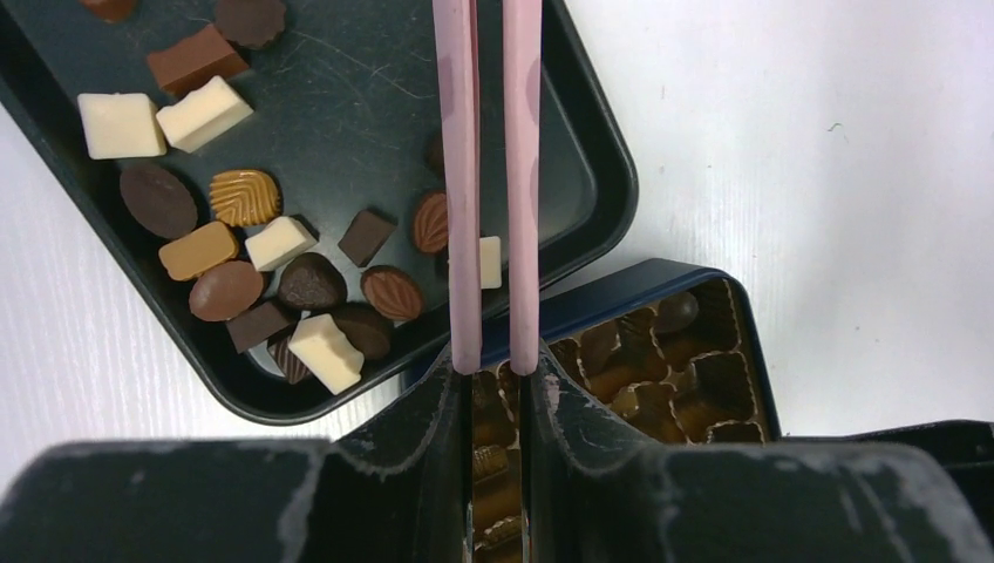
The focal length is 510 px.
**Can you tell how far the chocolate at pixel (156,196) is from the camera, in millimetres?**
Roughly 227 millimetres from the viewpoint.

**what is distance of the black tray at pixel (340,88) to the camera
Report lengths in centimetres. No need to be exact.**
25 centimetres, roughly.

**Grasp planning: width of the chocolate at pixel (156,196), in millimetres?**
I'd estimate 25 millimetres.

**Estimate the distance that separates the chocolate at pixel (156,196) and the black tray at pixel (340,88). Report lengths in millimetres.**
Straight line: 99 millimetres.

